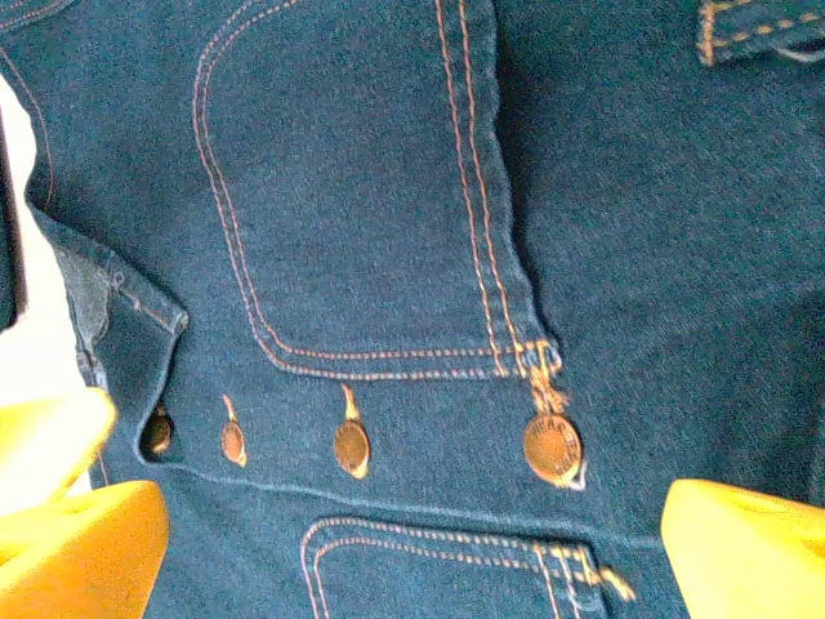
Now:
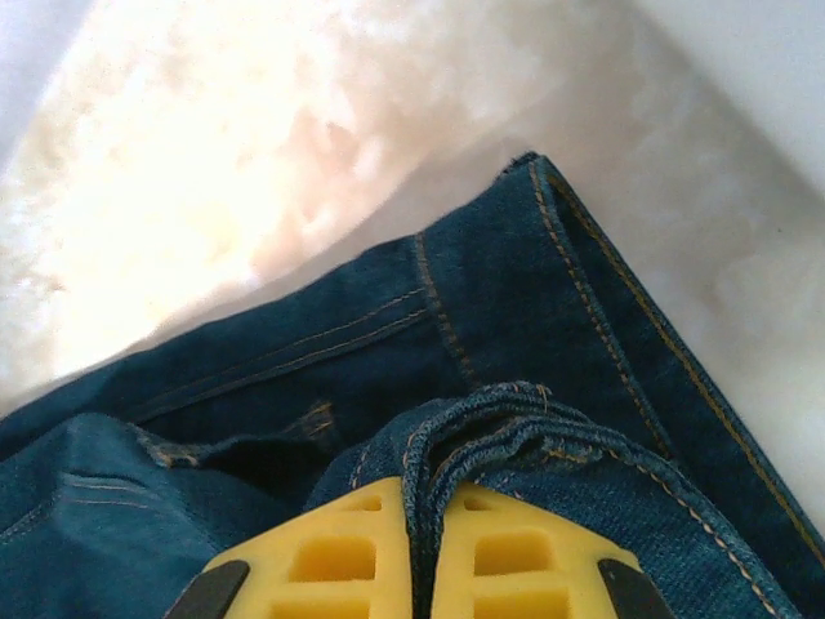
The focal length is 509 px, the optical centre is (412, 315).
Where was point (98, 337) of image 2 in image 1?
out of view
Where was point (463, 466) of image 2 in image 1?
moved
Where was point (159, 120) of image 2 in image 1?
out of view
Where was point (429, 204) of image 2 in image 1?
out of view
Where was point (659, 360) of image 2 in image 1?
out of view
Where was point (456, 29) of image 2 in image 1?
out of view
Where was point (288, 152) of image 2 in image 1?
out of view
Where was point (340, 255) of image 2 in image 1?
out of view
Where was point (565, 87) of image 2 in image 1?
out of view
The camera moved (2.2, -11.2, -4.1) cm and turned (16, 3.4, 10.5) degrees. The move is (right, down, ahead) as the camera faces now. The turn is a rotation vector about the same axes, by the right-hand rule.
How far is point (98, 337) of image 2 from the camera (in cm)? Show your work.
In image 1: out of view, so can't triangulate
Depth by eye ≈ 29.6 cm
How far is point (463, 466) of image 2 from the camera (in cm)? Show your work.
In image 1: it moved, so can't triangulate
Depth by eye ≈ 8.4 cm
